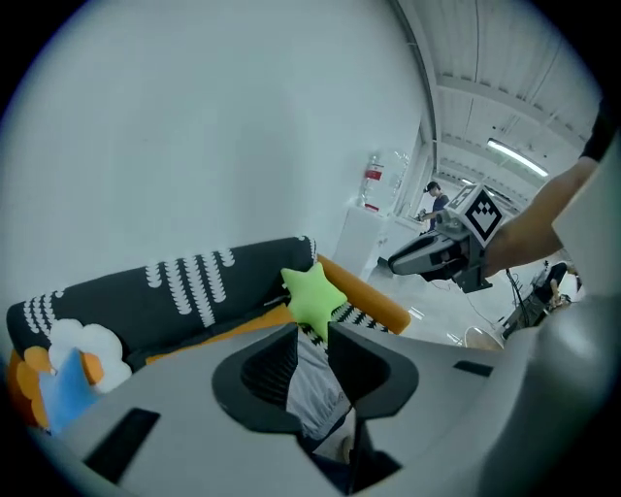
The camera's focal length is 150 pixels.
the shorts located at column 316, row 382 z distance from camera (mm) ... 305
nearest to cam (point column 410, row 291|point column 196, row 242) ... point column 196, row 242
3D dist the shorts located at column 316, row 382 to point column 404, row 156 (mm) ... 1280
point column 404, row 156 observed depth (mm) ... 809
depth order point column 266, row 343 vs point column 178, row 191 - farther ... point column 178, row 191
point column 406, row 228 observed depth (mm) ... 1685
